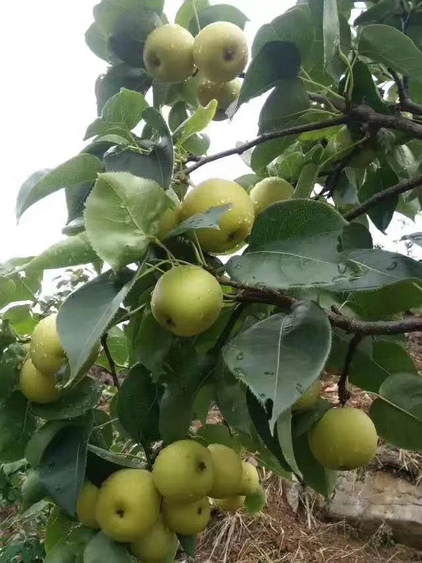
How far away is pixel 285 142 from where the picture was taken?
0.74m

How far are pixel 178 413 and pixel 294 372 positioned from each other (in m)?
0.22

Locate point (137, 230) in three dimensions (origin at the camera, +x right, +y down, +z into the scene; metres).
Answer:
(-0.06, -0.04, 0.44)

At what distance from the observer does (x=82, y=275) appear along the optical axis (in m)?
2.11

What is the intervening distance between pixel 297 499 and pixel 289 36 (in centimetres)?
154

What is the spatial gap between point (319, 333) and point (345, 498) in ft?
4.59

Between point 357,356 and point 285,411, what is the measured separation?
0.26 m

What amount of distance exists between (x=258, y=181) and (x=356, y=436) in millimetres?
453

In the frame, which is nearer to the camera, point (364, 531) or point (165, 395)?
point (165, 395)

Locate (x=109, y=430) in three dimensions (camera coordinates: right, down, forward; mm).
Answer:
(-170, 250, 860)

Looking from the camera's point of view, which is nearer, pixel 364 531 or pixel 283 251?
pixel 283 251

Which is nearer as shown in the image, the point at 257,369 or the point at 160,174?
the point at 257,369

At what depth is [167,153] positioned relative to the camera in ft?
1.64

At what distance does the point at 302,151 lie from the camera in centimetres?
90

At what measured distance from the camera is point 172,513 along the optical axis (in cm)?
60

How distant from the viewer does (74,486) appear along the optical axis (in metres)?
0.58

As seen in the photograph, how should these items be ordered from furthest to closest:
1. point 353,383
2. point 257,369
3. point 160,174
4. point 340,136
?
point 340,136 → point 353,383 → point 160,174 → point 257,369

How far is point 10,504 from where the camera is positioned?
1.38 metres

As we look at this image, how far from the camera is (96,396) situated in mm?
610

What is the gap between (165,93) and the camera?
759 millimetres

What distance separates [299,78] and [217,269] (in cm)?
28

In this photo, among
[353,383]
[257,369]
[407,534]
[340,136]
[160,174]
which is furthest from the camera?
[407,534]

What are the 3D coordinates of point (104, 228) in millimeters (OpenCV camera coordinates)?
(-87, -43, 418)
